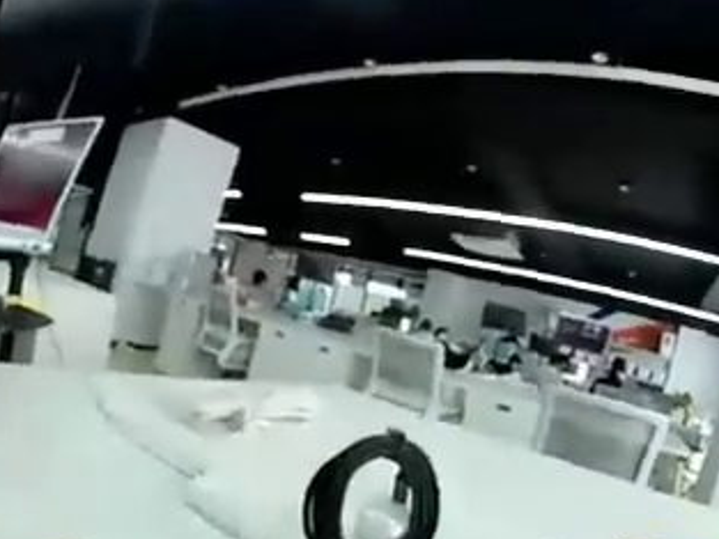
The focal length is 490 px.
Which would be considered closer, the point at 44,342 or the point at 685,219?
the point at 44,342

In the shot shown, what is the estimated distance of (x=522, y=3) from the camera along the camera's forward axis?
7.613 ft

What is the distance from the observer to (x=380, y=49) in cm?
319.9

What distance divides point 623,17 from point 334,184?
3.682 m

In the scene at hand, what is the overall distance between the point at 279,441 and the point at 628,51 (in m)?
2.770

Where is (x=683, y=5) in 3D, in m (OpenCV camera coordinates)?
(1.563, -1.380, 1.740)

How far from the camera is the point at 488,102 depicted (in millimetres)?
3471

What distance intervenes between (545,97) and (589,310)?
2.394 metres

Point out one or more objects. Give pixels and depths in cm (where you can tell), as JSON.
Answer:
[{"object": "monitor", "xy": [28, 177], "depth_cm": 76.1}, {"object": "power strip", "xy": [251, 494], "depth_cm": 36.8}, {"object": "coiled black cable", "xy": [375, 517]}]

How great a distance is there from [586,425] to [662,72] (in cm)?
204.4

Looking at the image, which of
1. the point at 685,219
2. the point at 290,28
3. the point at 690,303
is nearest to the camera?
the point at 290,28

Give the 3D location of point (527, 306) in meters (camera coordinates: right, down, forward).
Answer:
(1.701, 0.338, 4.733)

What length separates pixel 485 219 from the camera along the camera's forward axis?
4784mm

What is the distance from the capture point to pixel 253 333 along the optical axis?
139.25 inches

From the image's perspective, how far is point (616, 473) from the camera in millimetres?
1397

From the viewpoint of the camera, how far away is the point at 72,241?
476.7cm

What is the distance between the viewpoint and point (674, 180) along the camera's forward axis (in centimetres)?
327.5

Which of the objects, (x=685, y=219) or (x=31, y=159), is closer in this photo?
(x=31, y=159)
